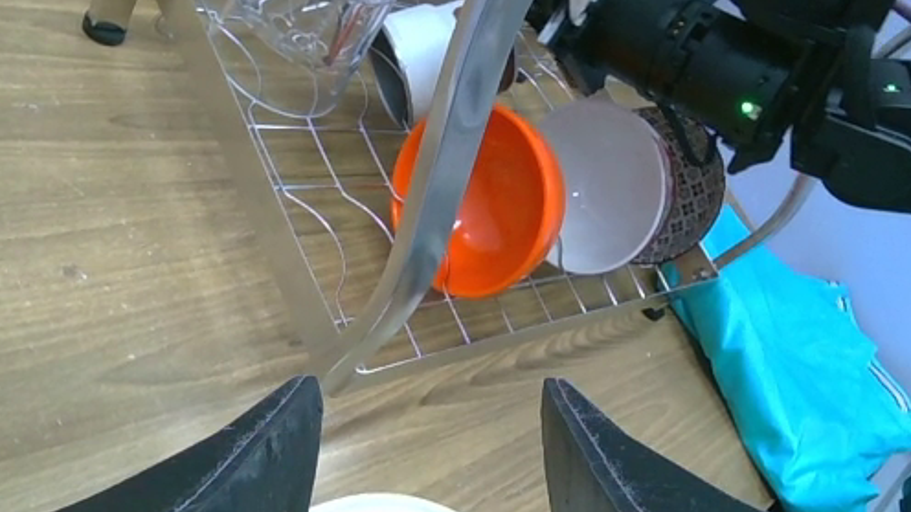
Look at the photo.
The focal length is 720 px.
What's the z-distance of the orange bowl at column 511, row 215 from the camera in centimetres? Reply in plain English.
Somewhere near 40.0 centimeters.
How far in the gripper's pointing direction does the white bowl at column 608, row 151 lie beyond the fingertips in centimetres? Reply in plain English.
I'd say 28.5 centimeters.
Suppose you drive the end effector forward by 10 centimeters. Would you still come up short of the cup at column 305, row 10? Yes or no?
Yes
Which direction, left or right, aligns the end effector with the cup at column 305, row 10? Reply in plain English.
That's left.
lateral delta fingertips to the orange bowl at column 511, row 215
Report lengths in centimetres. Reply in plain English.
For the orange bowl at column 511, row 215: 3.5 centimeters to the right.
